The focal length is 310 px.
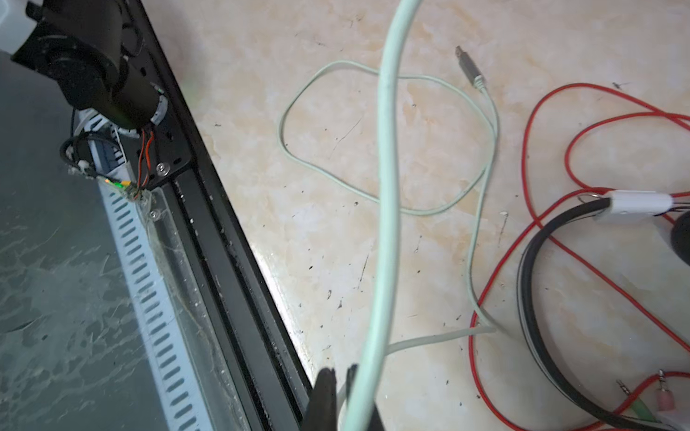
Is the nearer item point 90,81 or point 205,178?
point 90,81

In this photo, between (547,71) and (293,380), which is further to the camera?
(547,71)

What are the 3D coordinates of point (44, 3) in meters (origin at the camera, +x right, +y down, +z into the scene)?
(-0.245, -0.162, 0.245)

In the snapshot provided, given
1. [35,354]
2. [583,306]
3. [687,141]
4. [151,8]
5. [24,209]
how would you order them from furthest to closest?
[151,8] → [24,209] → [35,354] → [687,141] → [583,306]

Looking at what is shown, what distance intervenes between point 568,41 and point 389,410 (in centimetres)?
40.6

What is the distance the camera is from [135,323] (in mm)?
323

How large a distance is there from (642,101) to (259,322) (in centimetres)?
43.6

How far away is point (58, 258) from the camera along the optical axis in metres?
0.35

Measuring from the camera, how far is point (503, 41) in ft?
1.18

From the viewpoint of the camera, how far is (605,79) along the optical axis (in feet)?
1.08

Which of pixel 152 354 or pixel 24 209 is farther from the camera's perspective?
pixel 24 209

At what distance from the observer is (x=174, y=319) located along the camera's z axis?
0.32 meters

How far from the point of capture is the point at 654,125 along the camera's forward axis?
310 millimetres

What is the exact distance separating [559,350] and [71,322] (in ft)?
1.55

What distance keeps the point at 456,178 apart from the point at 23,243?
0.50 m

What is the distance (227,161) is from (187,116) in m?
0.09

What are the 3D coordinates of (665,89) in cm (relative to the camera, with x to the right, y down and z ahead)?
(32.5, -12.0, 31.9)

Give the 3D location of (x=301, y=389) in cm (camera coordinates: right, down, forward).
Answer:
(-4.0, 14.6, 28.8)

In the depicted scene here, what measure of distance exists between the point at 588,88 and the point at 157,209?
484mm

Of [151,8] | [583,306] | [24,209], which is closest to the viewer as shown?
[583,306]

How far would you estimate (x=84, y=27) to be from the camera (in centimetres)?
26.2

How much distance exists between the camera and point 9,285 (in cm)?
35.4

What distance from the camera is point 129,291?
33.2 cm
